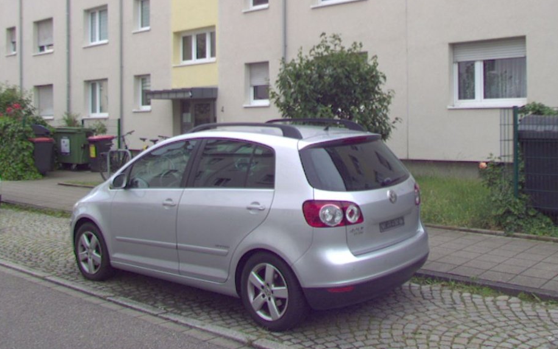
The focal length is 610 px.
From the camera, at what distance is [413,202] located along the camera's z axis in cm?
508

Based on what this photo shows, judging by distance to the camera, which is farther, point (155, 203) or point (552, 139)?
point (552, 139)

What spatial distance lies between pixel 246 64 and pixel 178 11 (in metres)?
3.71

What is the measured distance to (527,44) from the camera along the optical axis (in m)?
12.1

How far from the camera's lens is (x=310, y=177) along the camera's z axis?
460 centimetres

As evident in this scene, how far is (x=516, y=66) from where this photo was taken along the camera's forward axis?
42.1 ft

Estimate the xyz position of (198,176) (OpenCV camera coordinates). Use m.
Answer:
(-0.72, 0.01, 5.47)

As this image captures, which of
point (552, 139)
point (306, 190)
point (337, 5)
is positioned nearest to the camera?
point (306, 190)

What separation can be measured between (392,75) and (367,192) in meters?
10.1

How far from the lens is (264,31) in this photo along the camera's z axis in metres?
17.0

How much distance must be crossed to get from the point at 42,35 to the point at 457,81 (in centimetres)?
1962

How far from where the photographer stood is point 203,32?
19.3 metres

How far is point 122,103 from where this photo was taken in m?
22.0

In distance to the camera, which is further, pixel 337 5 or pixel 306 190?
pixel 337 5

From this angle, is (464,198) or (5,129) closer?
(464,198)

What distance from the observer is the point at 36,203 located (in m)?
12.1

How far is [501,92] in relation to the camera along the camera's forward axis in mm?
13139

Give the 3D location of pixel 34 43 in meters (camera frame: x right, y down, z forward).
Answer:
(-10.72, -5.61, 26.65)

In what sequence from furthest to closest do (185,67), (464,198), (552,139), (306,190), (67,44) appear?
(67,44) → (185,67) → (464,198) → (552,139) → (306,190)

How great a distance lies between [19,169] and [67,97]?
8.61 m

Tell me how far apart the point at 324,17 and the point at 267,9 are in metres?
2.08

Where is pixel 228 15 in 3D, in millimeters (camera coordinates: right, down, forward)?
(-1524, -4663, 18030)

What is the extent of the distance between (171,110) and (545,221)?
14.7 meters
